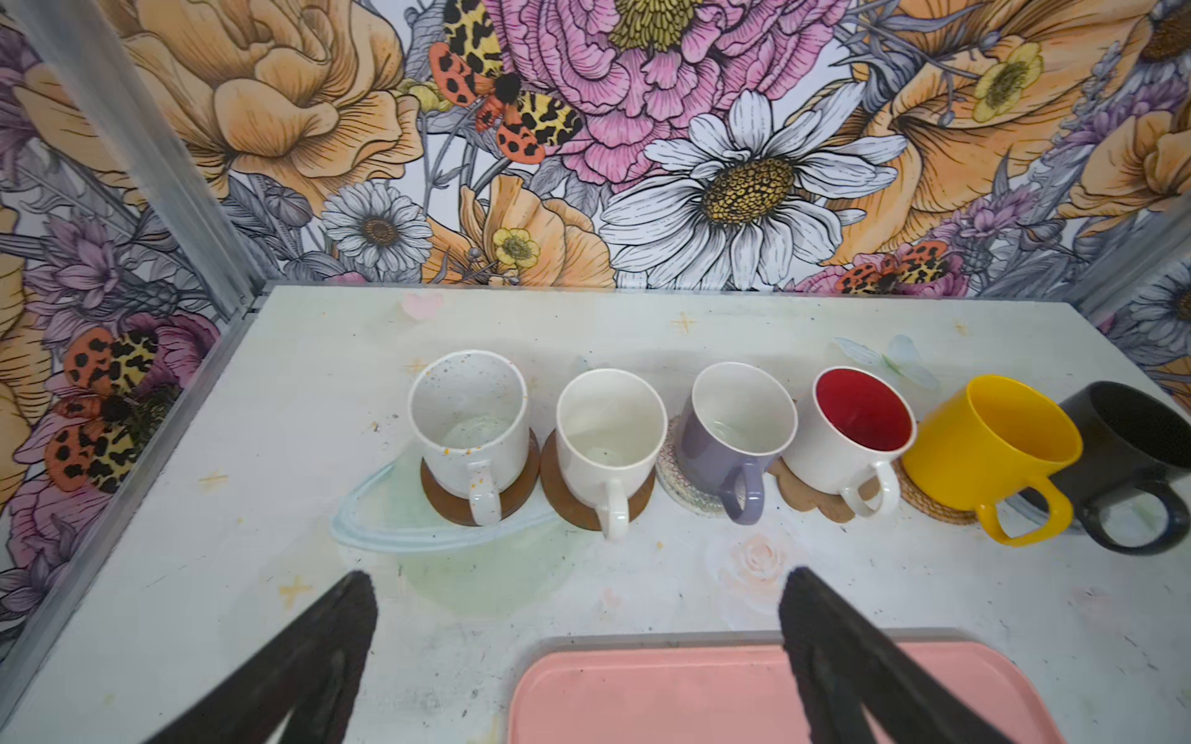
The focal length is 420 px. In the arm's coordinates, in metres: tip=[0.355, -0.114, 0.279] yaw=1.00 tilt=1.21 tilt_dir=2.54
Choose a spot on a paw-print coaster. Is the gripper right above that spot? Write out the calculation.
Paw-print coaster: pixel (805, 493)
Going straight down, the gripper lands at: (553, 714)
Gap right in the picture ≈ 0.233 m
Gap up in the picture ≈ 0.150 m
Picture right, in the arm's axes = (cos(yaw), sin(yaw)) = (cos(1.00), sin(1.00)) = (0.540, 0.841)
Picture up, in the arm's axes = (-sin(yaw), cos(yaw)) = (-0.841, 0.540)
Move = gap right · picture right + gap up · picture up = 0.233 · (0.540, 0.841) + 0.150 · (-0.841, 0.540) = (0.000, 0.277) m
Target = tip + move = (0.355, -0.114) + (0.000, 0.277) = (0.355, 0.163) m
Distance to move = √(0.000² + 0.277²) = 0.277 m
Lined up (within 0.02 m)? 0.277 ≥ 0.02, so no
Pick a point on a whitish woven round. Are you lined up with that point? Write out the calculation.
Whitish woven round: pixel (673, 482)
Going straight down, the gripper lands at: (553, 714)
Gap right in the picture ≈ 0.109 m
Gap up in the picture ≈ 0.158 m
Picture right, in the arm's axes = (cos(yaw), sin(yaw)) = (cos(1.00), sin(1.00)) = (0.540, 0.841)
Picture up, in the arm's axes = (-sin(yaw), cos(yaw)) = (-0.841, 0.540)
Move = gap right · picture right + gap up · picture up = 0.109 · (0.540, 0.841) + 0.158 · (-0.841, 0.540) = (-0.074, 0.177) m
Target = tip + move = (0.355, -0.114) + (-0.074, 0.177) = (0.281, 0.063) m
Distance to move = √((-0.074)² + 0.177²) = 0.192 m
Lined up (within 0.02 m)? 0.192 ≥ 0.02, so no
